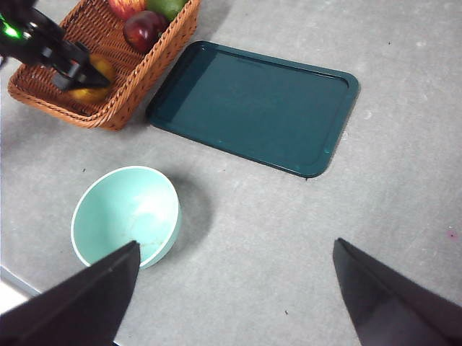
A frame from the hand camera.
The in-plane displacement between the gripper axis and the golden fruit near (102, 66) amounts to 19.2 cm left and 4.4 cm up.
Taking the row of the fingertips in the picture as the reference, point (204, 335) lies below it.
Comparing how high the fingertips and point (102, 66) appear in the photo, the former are lower.
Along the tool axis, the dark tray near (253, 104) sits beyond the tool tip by 34.5 cm.
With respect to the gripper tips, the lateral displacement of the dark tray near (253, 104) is 2.2 cm right.
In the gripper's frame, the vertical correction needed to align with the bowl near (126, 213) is 12.4 cm down.
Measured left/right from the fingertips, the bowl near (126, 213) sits 13.8 cm left.
